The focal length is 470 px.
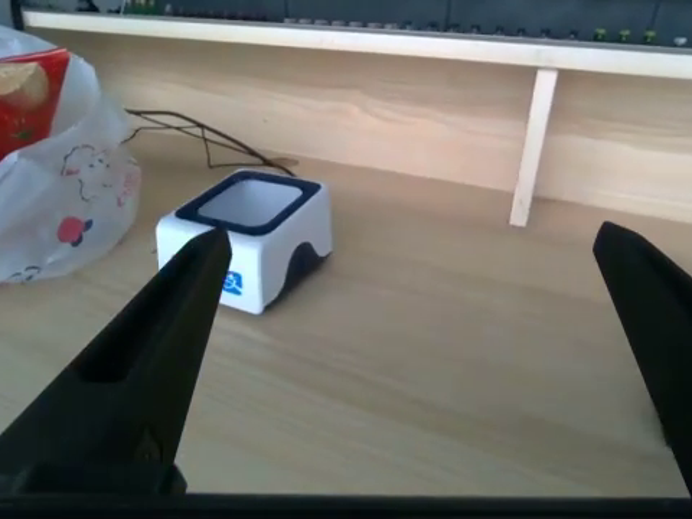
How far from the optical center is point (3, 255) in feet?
1.20

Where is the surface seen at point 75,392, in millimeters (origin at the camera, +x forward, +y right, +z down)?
(74, -40, 20)

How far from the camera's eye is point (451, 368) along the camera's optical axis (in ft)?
1.01

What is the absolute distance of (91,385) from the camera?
0.246 feet

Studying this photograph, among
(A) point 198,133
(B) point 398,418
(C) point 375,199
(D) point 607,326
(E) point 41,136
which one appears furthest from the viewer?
(A) point 198,133

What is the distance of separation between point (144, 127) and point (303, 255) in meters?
0.58

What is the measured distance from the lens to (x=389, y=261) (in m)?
0.43

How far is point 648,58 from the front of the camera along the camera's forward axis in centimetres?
37.5

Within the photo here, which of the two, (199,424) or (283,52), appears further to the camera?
(283,52)

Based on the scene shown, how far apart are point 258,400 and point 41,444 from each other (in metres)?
0.23

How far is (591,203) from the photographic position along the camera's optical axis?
0.53m

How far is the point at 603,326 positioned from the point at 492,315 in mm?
84

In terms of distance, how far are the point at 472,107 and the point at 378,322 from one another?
341 mm

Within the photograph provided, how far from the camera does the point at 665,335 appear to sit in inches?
3.45

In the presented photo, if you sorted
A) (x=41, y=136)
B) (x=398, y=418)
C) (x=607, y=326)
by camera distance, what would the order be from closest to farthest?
(x=398, y=418), (x=607, y=326), (x=41, y=136)

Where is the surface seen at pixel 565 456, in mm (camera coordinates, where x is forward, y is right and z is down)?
(249, 120, 108)

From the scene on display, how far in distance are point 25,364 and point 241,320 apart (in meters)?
0.14

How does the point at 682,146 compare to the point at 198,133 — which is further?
the point at 198,133

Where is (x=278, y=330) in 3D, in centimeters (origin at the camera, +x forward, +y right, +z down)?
(34.3, -4.7, 5.1)

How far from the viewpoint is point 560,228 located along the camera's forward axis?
0.48 metres

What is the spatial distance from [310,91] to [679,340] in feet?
2.08

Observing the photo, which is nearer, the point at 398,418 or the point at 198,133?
the point at 398,418

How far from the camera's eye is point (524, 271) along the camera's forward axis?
0.41m
